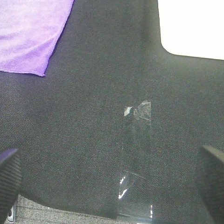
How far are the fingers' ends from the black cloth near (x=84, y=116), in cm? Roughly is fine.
Approx. 25 centimetres
